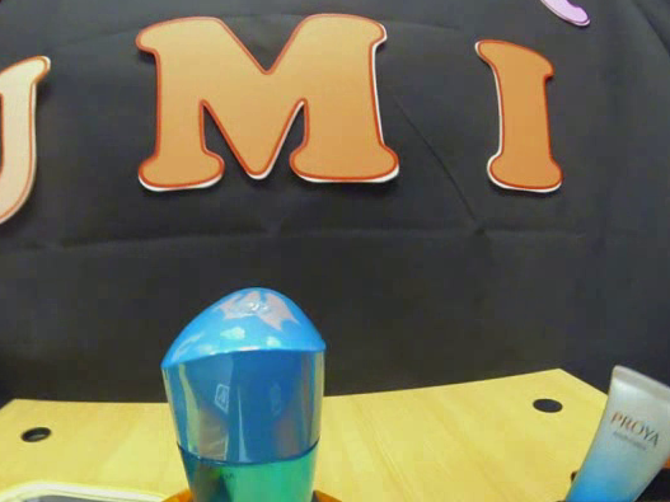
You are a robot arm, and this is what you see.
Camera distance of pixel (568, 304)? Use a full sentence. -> The camera depth at pixel (568, 304) is 74.9 cm.
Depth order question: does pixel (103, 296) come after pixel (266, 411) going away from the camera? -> yes
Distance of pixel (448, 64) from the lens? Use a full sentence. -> The camera sees pixel (448, 64) at a depth of 63.0 cm.
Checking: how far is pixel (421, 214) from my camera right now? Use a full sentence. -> The distance between the camera and pixel (421, 214) comes out to 66.2 cm.
